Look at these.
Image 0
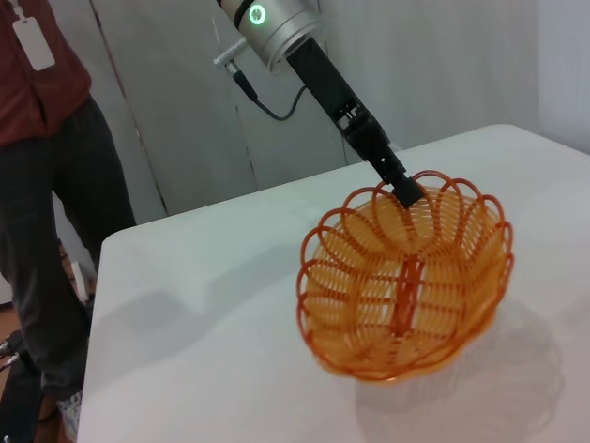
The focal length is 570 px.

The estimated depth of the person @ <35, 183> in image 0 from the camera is 1214 millimetres.
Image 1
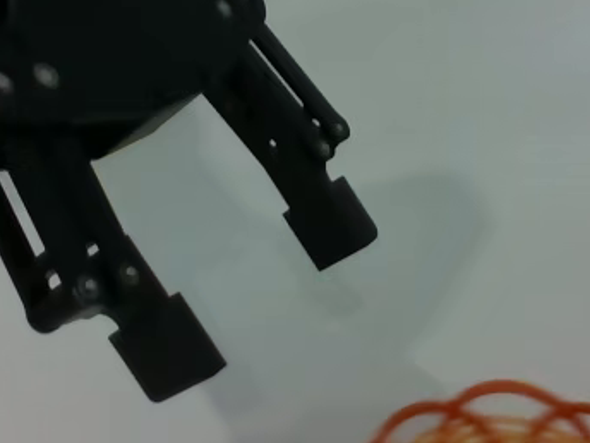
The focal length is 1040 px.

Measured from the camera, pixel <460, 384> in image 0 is 423 millimetres away.
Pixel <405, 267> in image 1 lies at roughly 437 millimetres from the camera.
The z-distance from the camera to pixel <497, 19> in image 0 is 904 millimetres.
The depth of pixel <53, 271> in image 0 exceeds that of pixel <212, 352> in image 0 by 803 millimetres.
